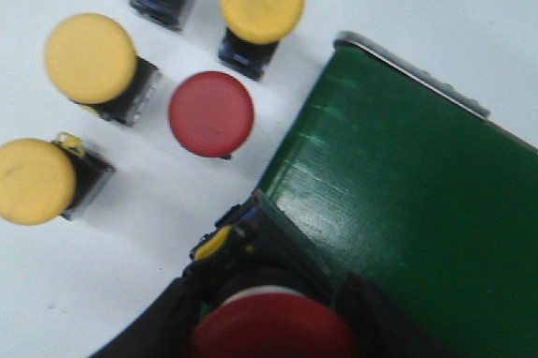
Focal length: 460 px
> If image x increased to the left instead, would the x of the red button near [209, 111] minus the x of the yellow button near [91, 58] be negative or positive?
negative
> If this photo were rotated a full 360 degrees, would the red button near [209, 111] end up to the right or left of the yellow button near [91, 58]?
right
